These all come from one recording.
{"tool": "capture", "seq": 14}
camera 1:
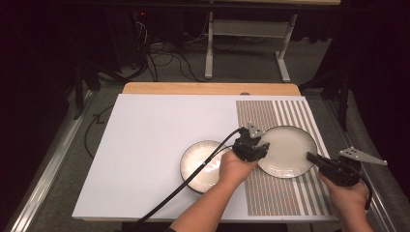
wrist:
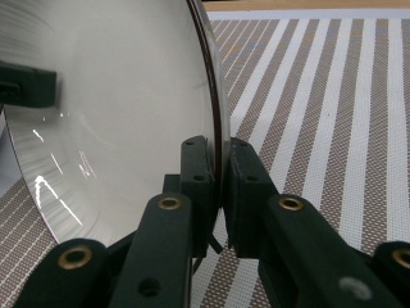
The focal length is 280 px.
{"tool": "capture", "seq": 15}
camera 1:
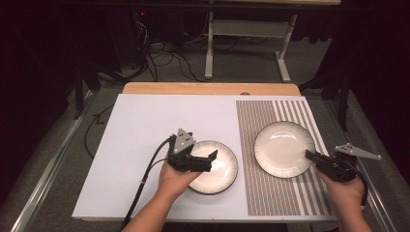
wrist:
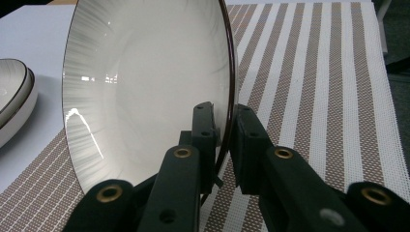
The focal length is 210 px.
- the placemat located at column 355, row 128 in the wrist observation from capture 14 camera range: 8 in.
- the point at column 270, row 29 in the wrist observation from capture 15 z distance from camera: 11 in.
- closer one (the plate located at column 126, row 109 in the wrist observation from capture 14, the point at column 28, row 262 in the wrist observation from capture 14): The plate located at column 126, row 109 in the wrist observation from capture 14.
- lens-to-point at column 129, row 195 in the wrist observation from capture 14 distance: 6 in.
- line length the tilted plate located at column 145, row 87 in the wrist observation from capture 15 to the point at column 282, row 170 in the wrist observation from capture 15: 5 in.
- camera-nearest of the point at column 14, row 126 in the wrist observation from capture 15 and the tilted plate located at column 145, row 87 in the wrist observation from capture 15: The tilted plate located at column 145, row 87 in the wrist observation from capture 15.
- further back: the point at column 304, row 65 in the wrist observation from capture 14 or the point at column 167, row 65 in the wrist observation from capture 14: The point at column 304, row 65 in the wrist observation from capture 14.
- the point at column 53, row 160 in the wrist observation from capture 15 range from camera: 8 in.
